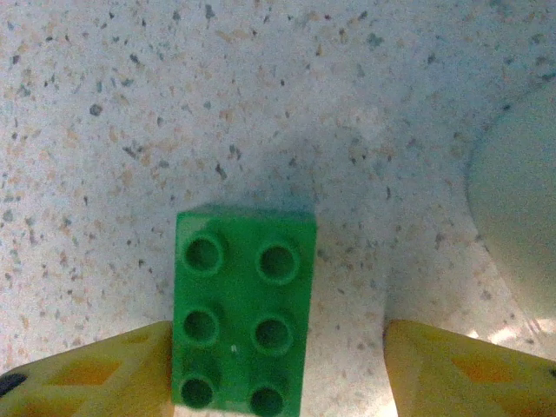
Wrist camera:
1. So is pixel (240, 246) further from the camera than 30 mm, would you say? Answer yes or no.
Yes
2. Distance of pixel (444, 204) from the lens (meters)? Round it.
0.09 m
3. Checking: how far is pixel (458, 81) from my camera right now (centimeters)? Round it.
9 cm
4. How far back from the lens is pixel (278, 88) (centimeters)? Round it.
9 cm
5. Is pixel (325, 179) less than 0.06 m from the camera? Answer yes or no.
No
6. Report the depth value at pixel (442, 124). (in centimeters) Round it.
9 cm
